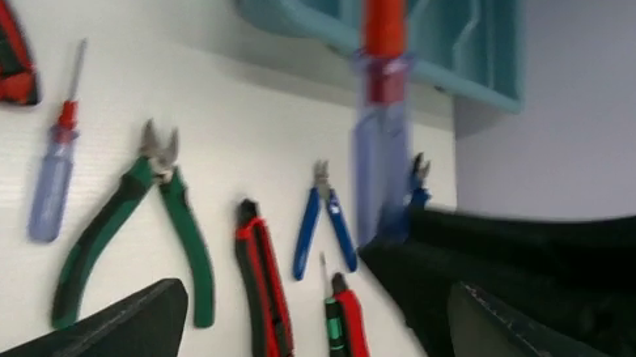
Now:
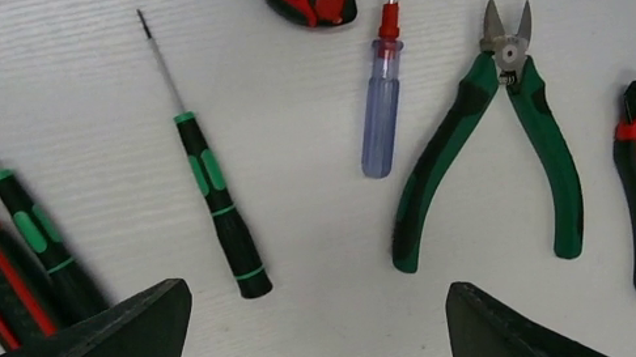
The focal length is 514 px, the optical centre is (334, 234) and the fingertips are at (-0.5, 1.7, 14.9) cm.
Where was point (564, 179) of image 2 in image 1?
[200, 263]
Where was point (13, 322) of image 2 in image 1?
out of view
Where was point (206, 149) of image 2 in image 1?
out of view
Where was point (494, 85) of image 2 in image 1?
[149, 182]
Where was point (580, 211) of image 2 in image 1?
[212, 289]
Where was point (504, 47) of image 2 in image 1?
[157, 156]
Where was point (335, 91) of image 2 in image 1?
[10, 161]
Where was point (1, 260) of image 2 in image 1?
out of view
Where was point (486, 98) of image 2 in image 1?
[143, 190]
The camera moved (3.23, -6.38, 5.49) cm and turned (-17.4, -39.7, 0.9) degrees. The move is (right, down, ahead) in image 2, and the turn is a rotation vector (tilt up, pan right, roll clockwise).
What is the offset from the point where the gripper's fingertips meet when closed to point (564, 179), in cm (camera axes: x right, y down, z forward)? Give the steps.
Same point in image 1: (200, 263)
Lens distortion: small
Corrected for the turn = (200, 263) rotated by (17.4, 39.7, -0.9) degrees = (579, 93)
Parallax in y = 93 − 179 = -86 px
Pixels from centre = 93 − 234 = -141 px
Depth = (focal length × move down − pixels from centre × move ahead) / parallax = (514 × (-6.38) − (-141) × 5.49) / (-86) = (-3279.32 − (-774.09)) / (-86) = -2505.23 / (-86) = 29.1 cm
Right of the camera = (x − centre x) × depth / focal length = (564 − 334) × 29.1 / 514 = 13.0 cm
Down from the camera = (y − centre y) × depth / focal length = (179 − 234) × 29.1 / 514 = -3.1 cm
From the fingertips = (right, down, depth) − fingertips = (13.0, -3.1, 29.1) − (-0.5, 1.7, 14.9) = (13.5, -4.8, 14.2) cm
If I closed now, would that point be between the fingertips? no
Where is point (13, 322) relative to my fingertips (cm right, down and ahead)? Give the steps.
Same point in image 1: out of view, so can't triangulate
Estimated depth ≈ 23.7 cm
Right of the camera ≈ -15.0 cm
Down from the camera ≈ 4.1 cm
From the fingertips = (right, down, depth) − fingertips = (-15.0, 4.1, 23.7) − (-0.5, 1.7, 14.9) = (-14.5, 2.4, 8.8) cm
If I closed now, would that point be between the fingertips? no
